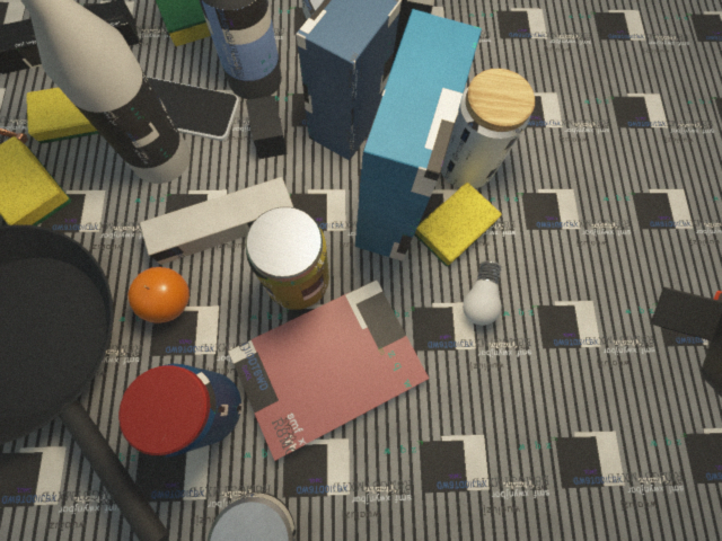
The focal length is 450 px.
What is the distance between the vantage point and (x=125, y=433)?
1.222 ft

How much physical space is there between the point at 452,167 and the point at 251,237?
0.278m

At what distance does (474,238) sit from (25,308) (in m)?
0.542

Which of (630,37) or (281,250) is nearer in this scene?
(281,250)

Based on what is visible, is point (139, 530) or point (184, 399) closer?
point (184, 399)

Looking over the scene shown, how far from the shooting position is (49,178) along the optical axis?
1.802ft

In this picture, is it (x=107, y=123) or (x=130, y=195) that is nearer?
(x=107, y=123)

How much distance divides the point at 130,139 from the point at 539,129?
52.7cm

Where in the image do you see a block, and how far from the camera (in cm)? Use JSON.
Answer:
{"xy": [266, 126], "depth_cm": 56.2}

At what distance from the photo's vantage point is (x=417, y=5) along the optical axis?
525 mm

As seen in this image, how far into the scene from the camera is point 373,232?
0.506 meters

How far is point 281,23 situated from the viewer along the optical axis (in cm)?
66.5

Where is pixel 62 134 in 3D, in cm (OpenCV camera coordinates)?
(-39.0, -17.8, 58.4)

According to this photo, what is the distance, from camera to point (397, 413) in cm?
51.5

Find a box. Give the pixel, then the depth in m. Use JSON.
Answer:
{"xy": [412, 131], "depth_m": 0.360}

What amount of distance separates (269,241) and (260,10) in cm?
27.8

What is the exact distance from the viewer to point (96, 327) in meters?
0.524

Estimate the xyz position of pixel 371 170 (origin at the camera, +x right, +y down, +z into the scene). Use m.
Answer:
(0.009, -0.084, 0.378)

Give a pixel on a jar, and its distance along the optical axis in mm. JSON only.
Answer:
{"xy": [178, 409], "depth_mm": 380}

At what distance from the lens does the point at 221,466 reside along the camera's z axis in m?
0.491
